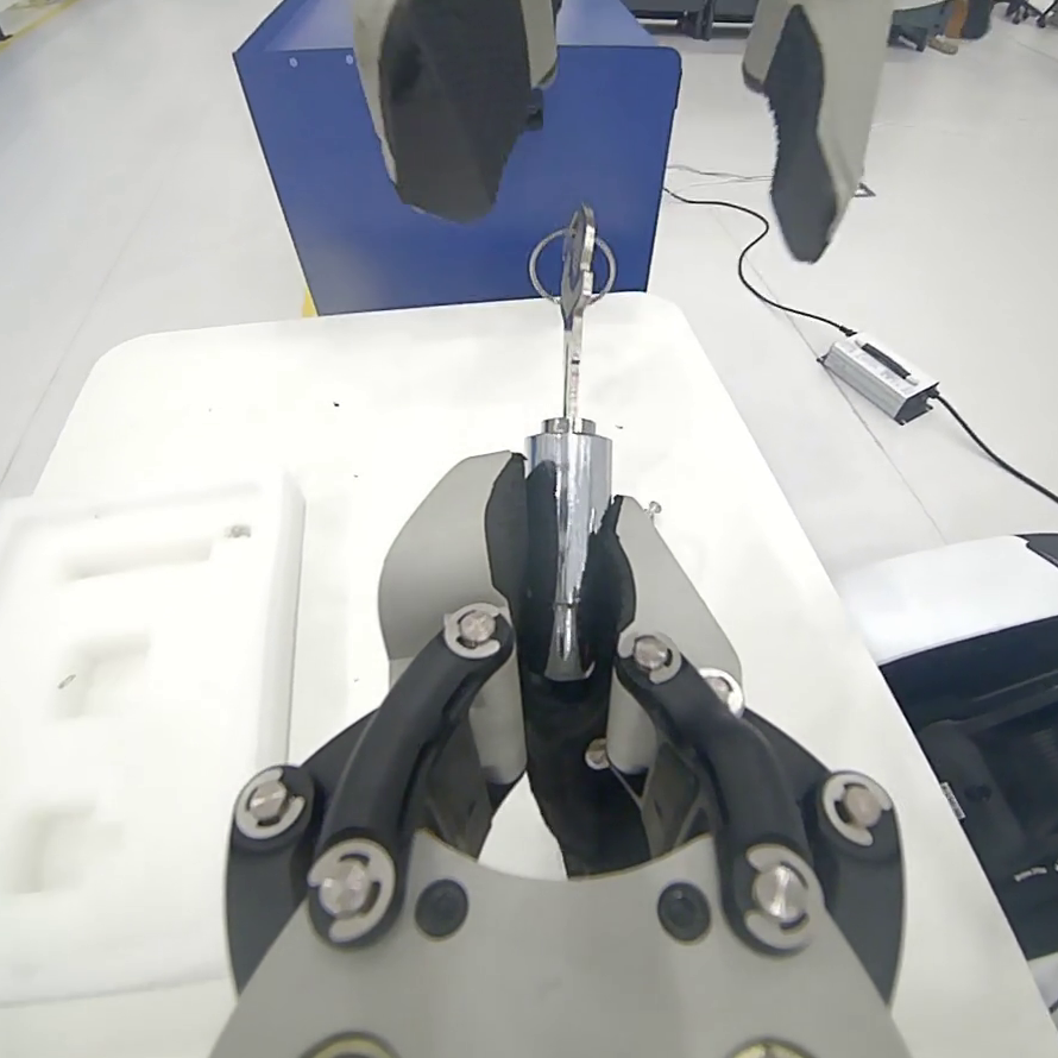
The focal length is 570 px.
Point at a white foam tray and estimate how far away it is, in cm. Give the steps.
Pixel: (106, 675)
Endpoints: (18, 1001), (152, 499)
Size in pixels = sqrt((152 - 18)^2 + (1001 - 499)^2) = 520 px
Physical size: about 29.2 cm
Distance from the camera = focal length * physical size / size in pixels = 570 * 29.2 / 520 = 32.0 cm
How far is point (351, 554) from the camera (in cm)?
41.3
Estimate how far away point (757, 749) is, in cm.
7.5
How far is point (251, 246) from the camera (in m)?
1.762
